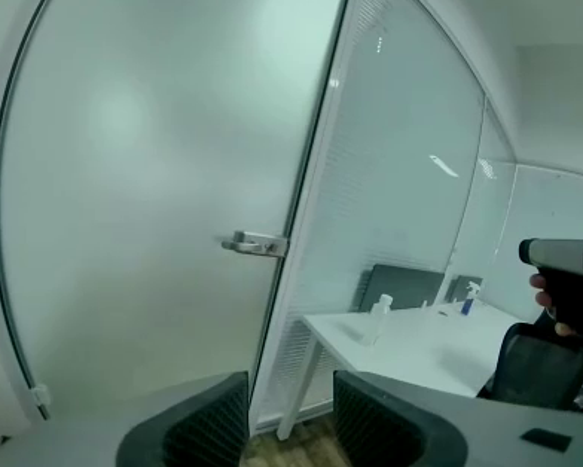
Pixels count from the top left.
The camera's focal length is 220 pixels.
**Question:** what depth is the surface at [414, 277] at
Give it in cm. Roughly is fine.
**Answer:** 106 cm or so.

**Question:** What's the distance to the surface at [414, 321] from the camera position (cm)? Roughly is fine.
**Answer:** 100 cm or so.

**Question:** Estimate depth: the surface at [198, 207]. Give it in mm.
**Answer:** Maybe 551 mm.

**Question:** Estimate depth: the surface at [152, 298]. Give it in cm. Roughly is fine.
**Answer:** It's roughly 53 cm from the lens.

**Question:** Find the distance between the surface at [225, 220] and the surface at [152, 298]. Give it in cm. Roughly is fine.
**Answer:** Looks like 29 cm.

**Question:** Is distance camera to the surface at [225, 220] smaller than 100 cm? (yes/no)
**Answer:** yes

